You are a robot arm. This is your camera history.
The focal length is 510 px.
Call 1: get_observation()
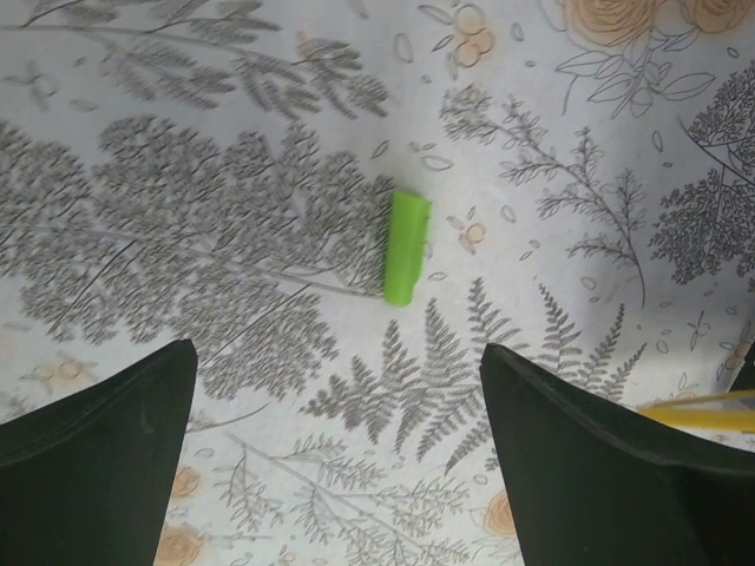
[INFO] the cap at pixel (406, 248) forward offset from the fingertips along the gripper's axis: 4.3 cm
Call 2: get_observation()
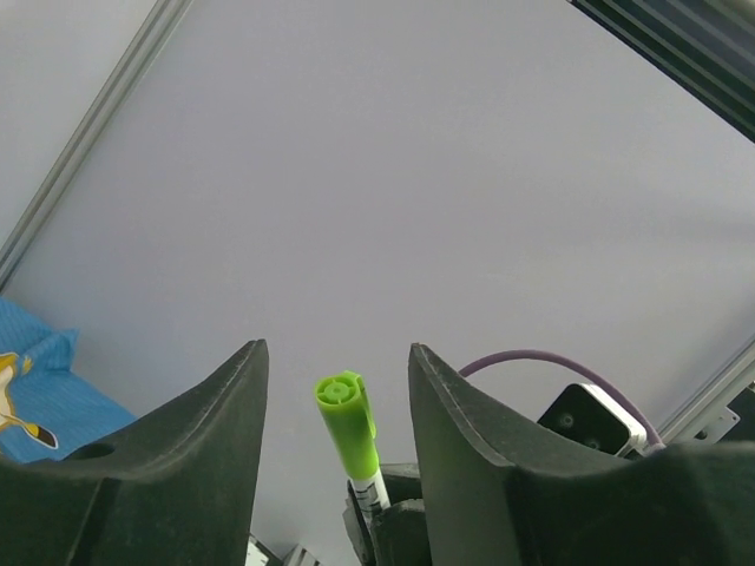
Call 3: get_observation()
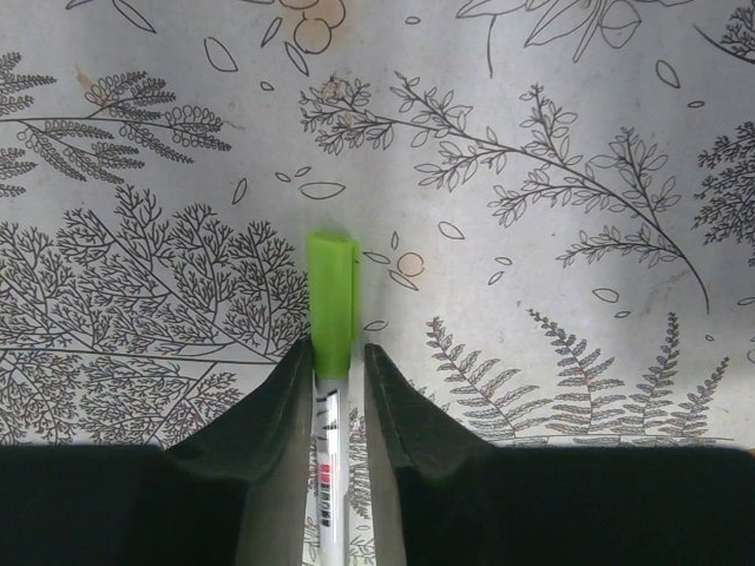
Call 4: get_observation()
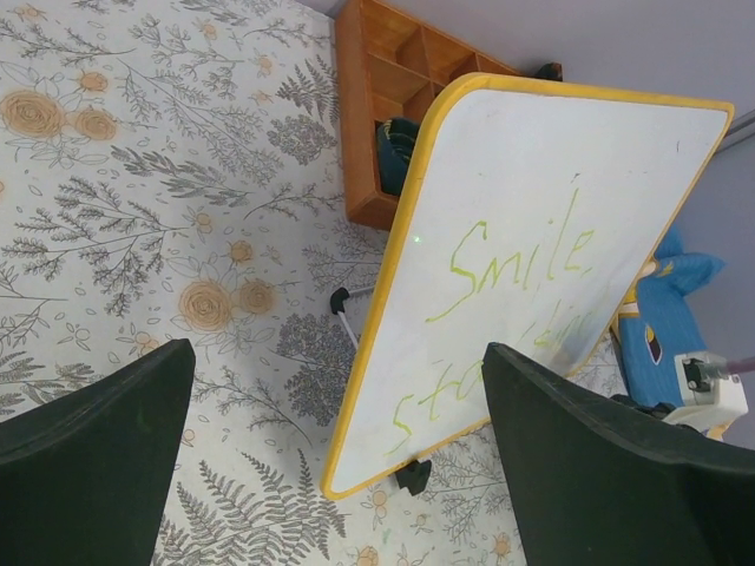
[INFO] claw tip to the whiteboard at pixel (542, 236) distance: 21.1 cm
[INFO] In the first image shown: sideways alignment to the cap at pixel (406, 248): 2.2 cm to the right
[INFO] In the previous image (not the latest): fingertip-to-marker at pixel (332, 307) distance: 1.7 cm
